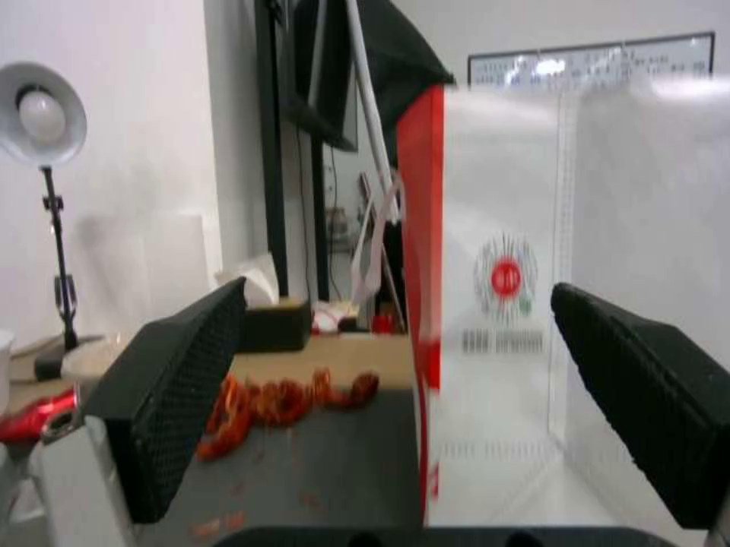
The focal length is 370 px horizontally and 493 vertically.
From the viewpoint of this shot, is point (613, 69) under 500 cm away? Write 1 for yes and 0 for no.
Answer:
1
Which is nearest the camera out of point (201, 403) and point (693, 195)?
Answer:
Of point (201, 403) and point (693, 195), the lower depth value goes to point (201, 403).
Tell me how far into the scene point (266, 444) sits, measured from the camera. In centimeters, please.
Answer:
The distance from the camera to point (266, 444) comes out to 49.3 cm.
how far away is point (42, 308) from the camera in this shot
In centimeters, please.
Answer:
Point (42, 308) sits 93.4 cm from the camera.
